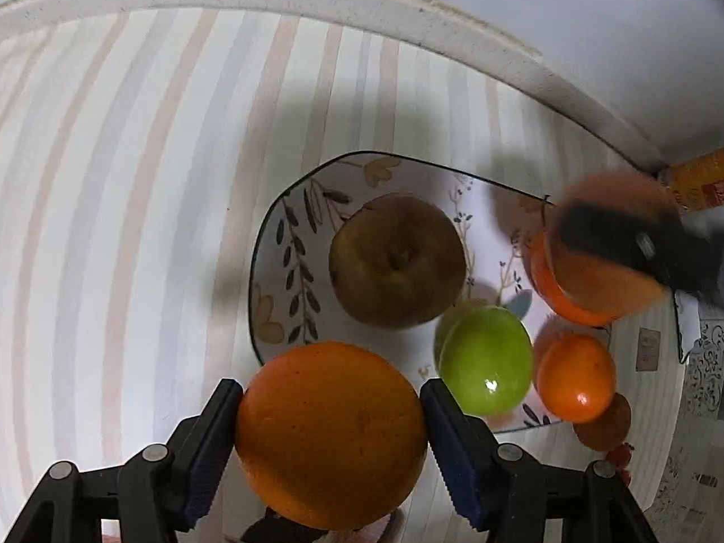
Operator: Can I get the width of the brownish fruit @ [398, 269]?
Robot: around 6.3 cm
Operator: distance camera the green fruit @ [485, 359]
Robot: around 15.6 cm
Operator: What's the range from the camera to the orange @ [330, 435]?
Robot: around 8.6 cm
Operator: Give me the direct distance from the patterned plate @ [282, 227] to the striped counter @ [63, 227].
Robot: around 14.4 cm
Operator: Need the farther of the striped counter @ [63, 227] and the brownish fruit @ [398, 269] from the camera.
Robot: the striped counter
